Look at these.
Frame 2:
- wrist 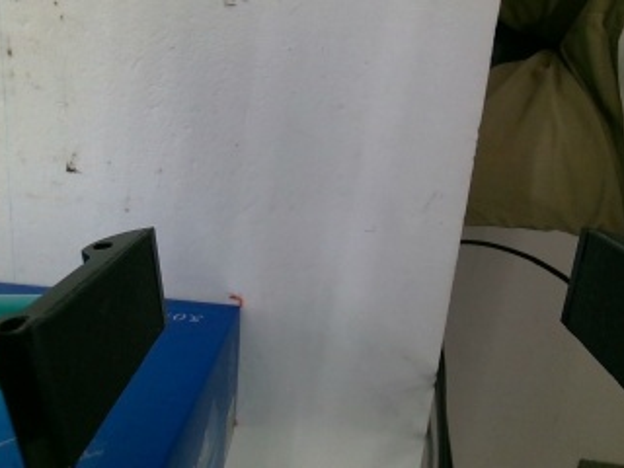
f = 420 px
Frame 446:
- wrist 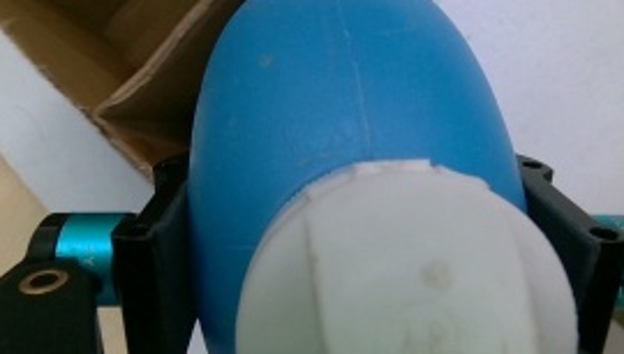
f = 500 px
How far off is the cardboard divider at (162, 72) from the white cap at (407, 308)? 16.8 cm
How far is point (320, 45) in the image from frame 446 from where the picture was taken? 9.0 cm
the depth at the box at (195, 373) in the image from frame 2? 21.0 cm
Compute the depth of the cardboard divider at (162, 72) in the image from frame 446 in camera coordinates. 19.8 cm
